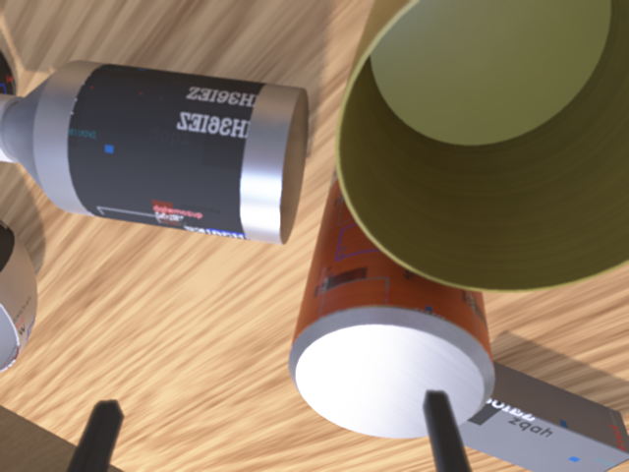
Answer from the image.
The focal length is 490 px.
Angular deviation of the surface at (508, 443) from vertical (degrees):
90 degrees
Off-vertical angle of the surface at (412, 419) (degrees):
90 degrees
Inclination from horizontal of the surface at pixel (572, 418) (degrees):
90 degrees
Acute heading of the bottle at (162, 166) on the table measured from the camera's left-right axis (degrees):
4 degrees
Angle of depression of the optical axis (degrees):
51 degrees
